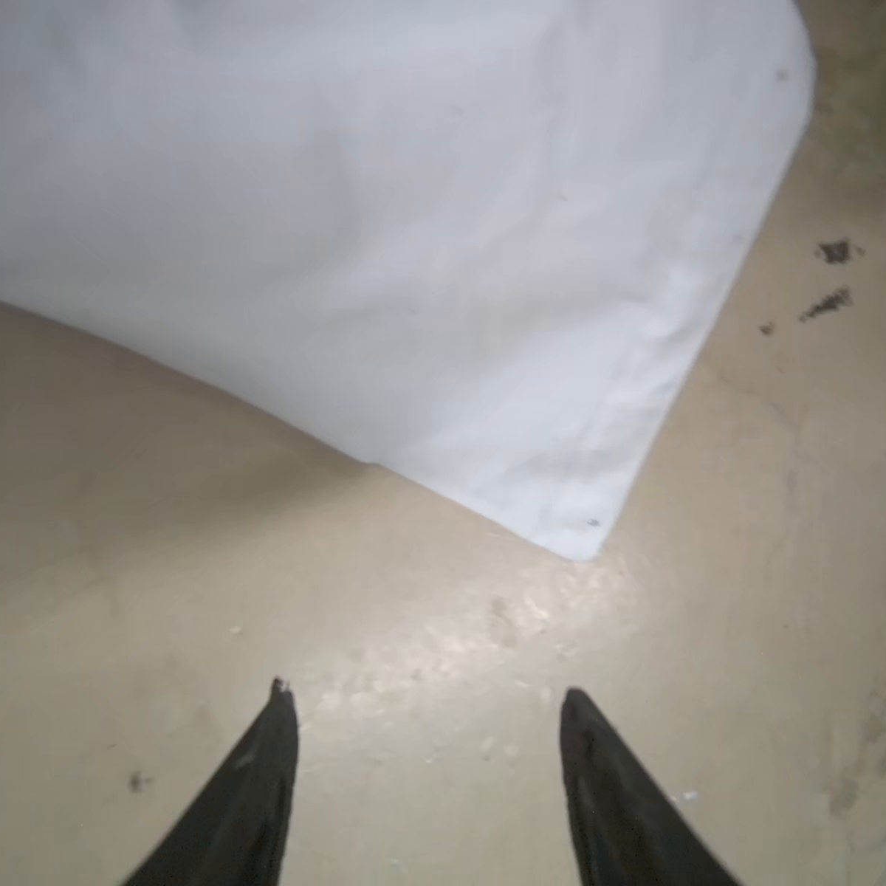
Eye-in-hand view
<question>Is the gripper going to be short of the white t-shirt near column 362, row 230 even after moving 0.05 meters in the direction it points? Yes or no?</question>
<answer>yes</answer>
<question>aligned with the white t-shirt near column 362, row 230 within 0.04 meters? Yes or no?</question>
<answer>no</answer>
